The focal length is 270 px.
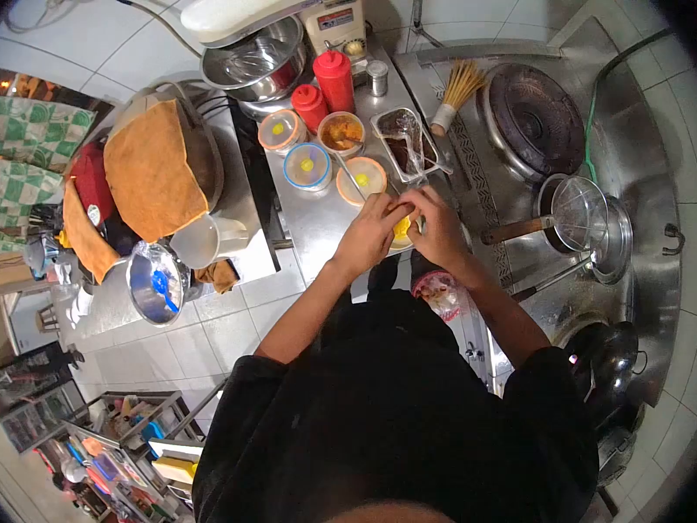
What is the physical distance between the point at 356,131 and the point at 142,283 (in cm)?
71.7

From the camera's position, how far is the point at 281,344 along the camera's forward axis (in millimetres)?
401

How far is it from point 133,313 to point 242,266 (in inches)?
19.22

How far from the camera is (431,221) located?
0.41m

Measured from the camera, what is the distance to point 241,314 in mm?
1479

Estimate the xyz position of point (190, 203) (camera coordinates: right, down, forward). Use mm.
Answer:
(-308, -115, 452)

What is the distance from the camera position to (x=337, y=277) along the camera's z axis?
17.34 inches

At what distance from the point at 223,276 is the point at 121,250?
0.34m

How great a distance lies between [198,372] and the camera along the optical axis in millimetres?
1529

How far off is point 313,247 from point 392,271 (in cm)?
81.8

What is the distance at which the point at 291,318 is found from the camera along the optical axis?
1.372 ft

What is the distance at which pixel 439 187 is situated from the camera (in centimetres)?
59.8

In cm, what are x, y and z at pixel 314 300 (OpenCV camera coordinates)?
(-5.5, 6.2, 42.8)

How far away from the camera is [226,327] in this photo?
1.49 m

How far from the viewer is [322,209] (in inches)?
24.20

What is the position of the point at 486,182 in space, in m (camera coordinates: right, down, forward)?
(0.387, -0.219, 0.658)
